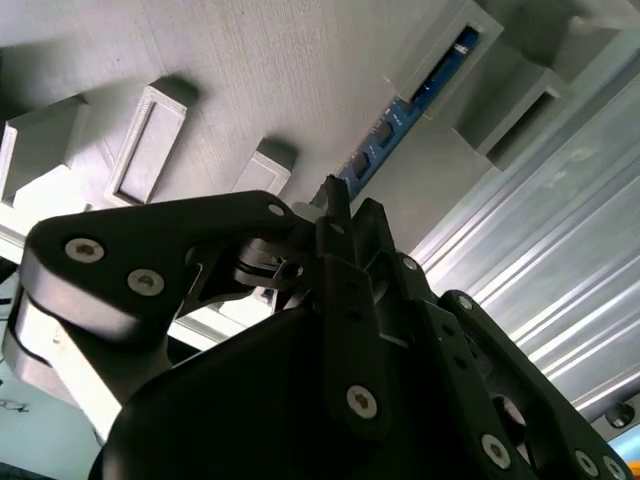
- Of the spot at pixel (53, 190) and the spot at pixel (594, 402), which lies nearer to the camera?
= spot at pixel (53, 190)
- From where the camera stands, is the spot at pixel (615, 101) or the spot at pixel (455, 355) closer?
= spot at pixel (455, 355)
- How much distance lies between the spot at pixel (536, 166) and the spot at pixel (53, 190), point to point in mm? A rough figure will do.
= 231
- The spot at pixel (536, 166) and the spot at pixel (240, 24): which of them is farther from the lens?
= spot at pixel (536, 166)
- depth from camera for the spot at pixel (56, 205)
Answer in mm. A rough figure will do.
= 200
